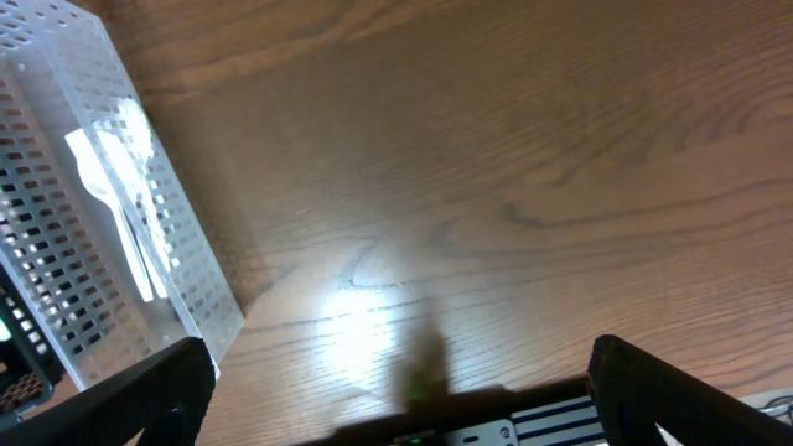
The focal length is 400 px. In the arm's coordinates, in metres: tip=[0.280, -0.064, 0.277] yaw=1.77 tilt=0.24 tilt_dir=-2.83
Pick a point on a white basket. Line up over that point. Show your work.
White basket: at (67, 92)
Spot straight below the gripper: (403, 200)
Error right in the image ≈ -0.239 m
Error up in the image ≈ 0.089 m
Image right, in the arm's axes = (cos(yaw), sin(yaw)) = (cos(1.77), sin(1.77)) = (-0.198, 0.980)
Image up, in the arm's axes = (-sin(yaw), cos(yaw)) = (-0.980, -0.198)
Move = error right * image right + error up * image up = -0.239 * (-0.198, 0.980) + 0.089 * (-0.980, -0.198) = (-0.040, -0.252) m
Goal = tip + move = (0.280, -0.064) + (-0.040, -0.252) = (0.240, -0.316) m
Distance to move = sqrt((-0.040)^2 + (-0.252)^2) = 0.255 m
Already lined up (within 0.02 m)? 0.255 >= 0.02, so no
